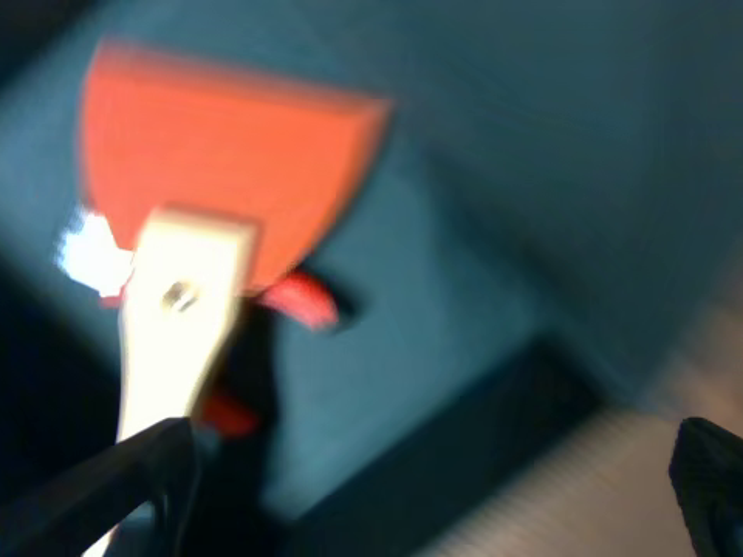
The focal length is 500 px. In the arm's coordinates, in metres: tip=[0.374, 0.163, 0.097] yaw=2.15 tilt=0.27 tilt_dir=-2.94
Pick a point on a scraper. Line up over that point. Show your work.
Scraper: pixel (234, 155)
Going straight down, the gripper lands at: (404, 314)
Gap right in the image: about -0.058 m
Gap up in the image: about 0.061 m
Image right, in the arm's axes = (cos(yaw), sin(yaw)) = (cos(2.15), sin(2.15)) = (-0.547, 0.837)
Image up, in the arm's axes = (-sin(yaw), cos(yaw)) = (-0.837, -0.547)
Move = gap right * image right + gap up * image up = -0.058 * (-0.547, 0.837) + 0.061 * (-0.837, -0.547) = (-0.019, -0.082) m
Goal = tip + move = (0.374, 0.163) + (-0.019, -0.082) = (0.355, 0.081) m
Length of the move = sqrt((-0.019)^2 + (-0.082)^2) = 0.084 m
Already lined up (within 0.02 m)? 0.084 >= 0.02, so no
